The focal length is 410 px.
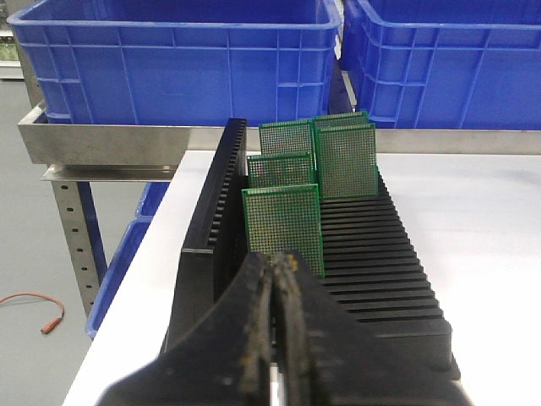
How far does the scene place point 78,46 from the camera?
53.7 cm

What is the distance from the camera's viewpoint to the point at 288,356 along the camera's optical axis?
86mm

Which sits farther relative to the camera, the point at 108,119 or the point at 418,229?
the point at 108,119

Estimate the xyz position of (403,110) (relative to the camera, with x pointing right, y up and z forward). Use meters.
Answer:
(0.188, 0.105, 0.591)

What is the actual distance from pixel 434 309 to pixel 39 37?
54.5 cm

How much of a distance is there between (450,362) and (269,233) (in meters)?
0.15

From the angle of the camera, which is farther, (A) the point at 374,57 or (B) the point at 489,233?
(A) the point at 374,57

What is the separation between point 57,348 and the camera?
120.3 cm

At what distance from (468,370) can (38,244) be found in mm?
1701

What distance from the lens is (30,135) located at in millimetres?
611

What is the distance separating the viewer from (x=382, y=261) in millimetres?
341

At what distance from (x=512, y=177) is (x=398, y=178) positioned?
15.0 centimetres

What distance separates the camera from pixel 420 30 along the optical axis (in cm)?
52.0

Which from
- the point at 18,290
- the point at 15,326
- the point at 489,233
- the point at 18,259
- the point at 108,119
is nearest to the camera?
the point at 489,233

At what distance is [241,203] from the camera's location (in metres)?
0.40

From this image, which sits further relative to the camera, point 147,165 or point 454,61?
point 147,165

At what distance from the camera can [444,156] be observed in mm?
607

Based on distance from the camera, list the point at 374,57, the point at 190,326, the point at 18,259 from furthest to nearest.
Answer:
the point at 18,259 > the point at 374,57 > the point at 190,326

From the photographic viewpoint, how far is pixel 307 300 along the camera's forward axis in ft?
0.29

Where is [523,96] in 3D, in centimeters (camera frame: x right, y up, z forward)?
(34.8, 12.2, 57.6)

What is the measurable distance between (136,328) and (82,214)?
0.57 metres

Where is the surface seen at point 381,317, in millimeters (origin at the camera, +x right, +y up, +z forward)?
(77, -93, 290)

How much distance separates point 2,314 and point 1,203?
0.76m
